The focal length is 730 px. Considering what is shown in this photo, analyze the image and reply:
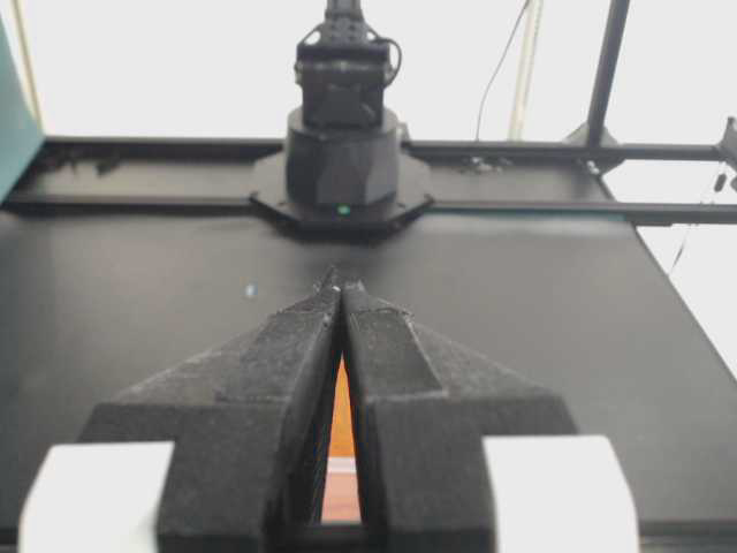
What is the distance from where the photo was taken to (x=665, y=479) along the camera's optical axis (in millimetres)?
90

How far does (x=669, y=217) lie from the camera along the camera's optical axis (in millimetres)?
831

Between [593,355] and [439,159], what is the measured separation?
87.6 cm

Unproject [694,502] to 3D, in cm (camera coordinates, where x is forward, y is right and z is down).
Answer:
(8.9, 4.1, 2.8)

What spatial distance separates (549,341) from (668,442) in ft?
0.105

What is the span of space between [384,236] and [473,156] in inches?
10.47

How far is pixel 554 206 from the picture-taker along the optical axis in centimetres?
82.3

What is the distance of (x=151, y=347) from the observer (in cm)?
12.5

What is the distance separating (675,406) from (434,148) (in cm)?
89.9

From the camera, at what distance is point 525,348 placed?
131 millimetres

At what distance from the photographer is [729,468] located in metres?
0.090

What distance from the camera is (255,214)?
809 millimetres

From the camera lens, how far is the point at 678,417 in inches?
3.59

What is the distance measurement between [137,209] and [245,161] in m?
0.184

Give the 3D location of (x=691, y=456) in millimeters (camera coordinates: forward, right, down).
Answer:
(90, 41, 23)

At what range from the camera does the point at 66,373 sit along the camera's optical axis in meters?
0.105

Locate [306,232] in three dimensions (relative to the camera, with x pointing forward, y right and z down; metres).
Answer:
(0.775, -0.051, -0.042)

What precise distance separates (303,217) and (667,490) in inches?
26.92
